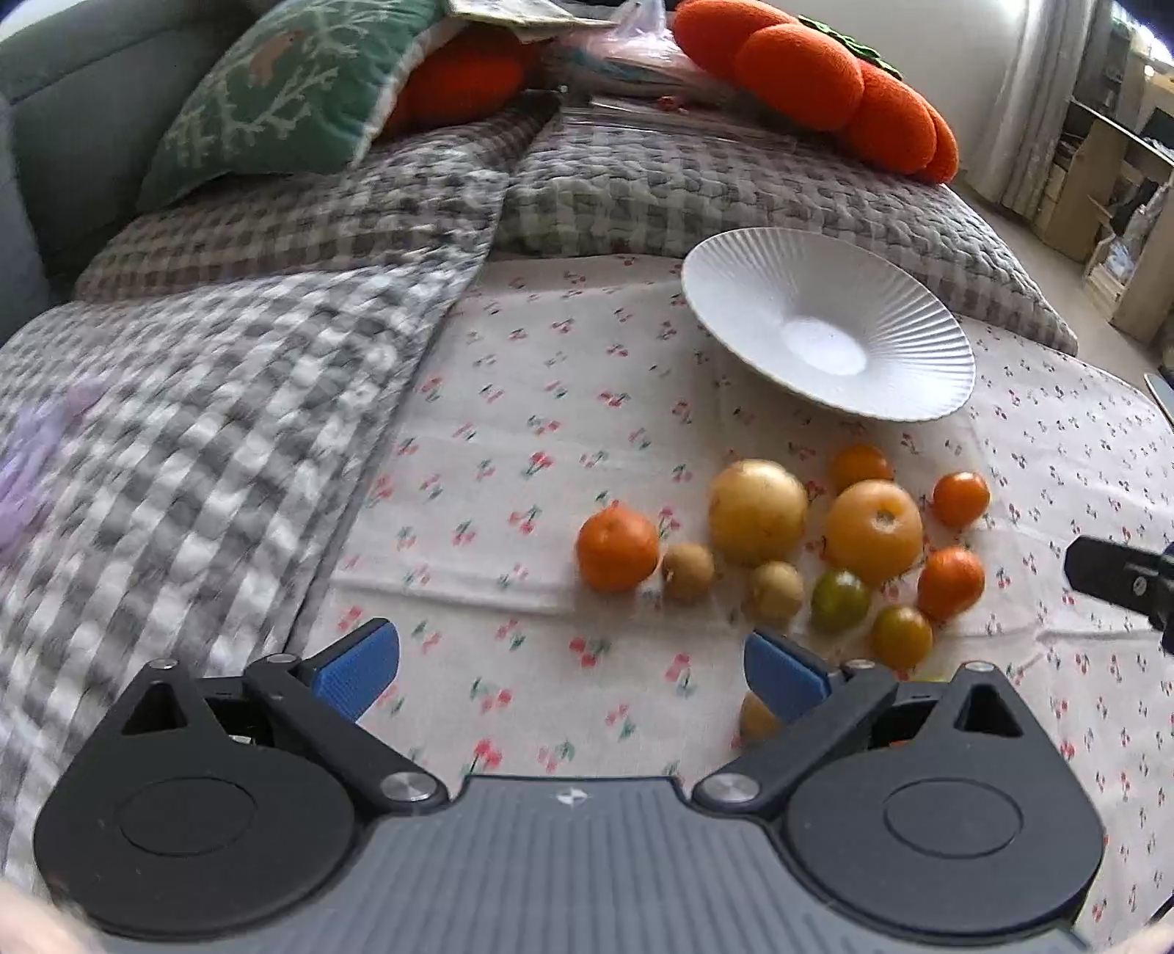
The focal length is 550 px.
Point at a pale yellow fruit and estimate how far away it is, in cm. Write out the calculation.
Location: (756, 501)
Edges: (754, 566), (761, 460)
Span in pixels = √((761 − 754)² + (566 − 460)²) = 106 px
Real span ≈ 5.0 cm
Depth = focal length × real span / span in pixels = 550 × 5.0 / 106 = 25.9 cm
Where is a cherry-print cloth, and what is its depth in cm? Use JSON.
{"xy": [572, 389], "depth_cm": 32.8}
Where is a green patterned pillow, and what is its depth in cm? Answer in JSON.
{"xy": [303, 94], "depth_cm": 32.8}
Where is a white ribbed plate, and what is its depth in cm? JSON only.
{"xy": [817, 312], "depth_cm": 36.1}
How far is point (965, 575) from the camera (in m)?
0.21
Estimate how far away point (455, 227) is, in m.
0.37
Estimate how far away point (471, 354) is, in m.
0.35
